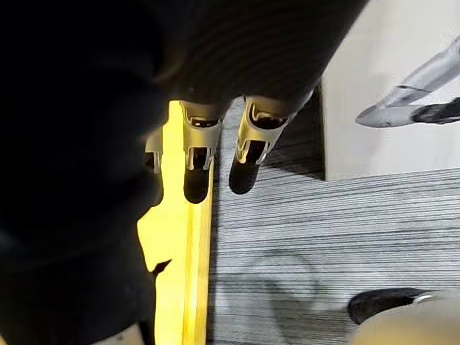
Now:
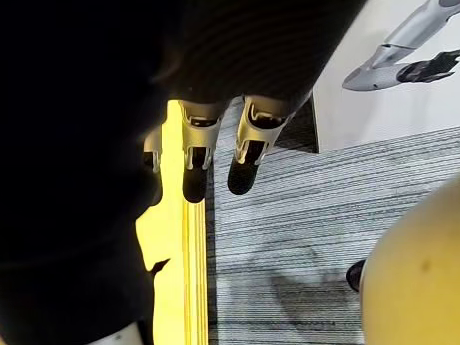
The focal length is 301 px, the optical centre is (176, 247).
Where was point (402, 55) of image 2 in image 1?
[417, 97]
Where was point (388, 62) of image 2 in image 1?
[403, 102]
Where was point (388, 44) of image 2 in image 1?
[404, 85]
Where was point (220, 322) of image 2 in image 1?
[217, 341]
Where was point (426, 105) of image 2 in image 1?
[436, 145]
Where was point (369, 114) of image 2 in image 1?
[380, 149]
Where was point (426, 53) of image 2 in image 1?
[441, 97]
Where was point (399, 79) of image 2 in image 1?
[412, 119]
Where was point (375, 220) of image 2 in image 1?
[378, 253]
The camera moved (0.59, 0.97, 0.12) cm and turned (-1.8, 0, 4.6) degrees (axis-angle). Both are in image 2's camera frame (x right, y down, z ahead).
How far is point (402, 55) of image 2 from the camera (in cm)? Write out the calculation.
In image 1: (417, 97)
Lens distortion: small
Without the rotation = (417, 97) rotated by (1.8, 0, -4.6) degrees = (408, 66)
Disparity in y = 66 - 55 = 11 px
Pixels from centre = 66 - 247 = -181 px
Depth = (focal length · move down - pixels from centre · move ahead) / disparity = (301 · 0.97 - (-181) · 0.12) / 11 = (291.97 - (-21.72)) / 11 = 313.69 / 11 = 28.5 cm
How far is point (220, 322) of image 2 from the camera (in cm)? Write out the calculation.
In image 1: (217, 341)
Lens distortion: small
Without the rotation = (217, 341) rotated by (1.8, 0, -4.6) degrees = (224, 327)
Disparity in y = 327 - 322 = 5 px, too small to triangulate
Estimated depth ≈ 55.4 cm
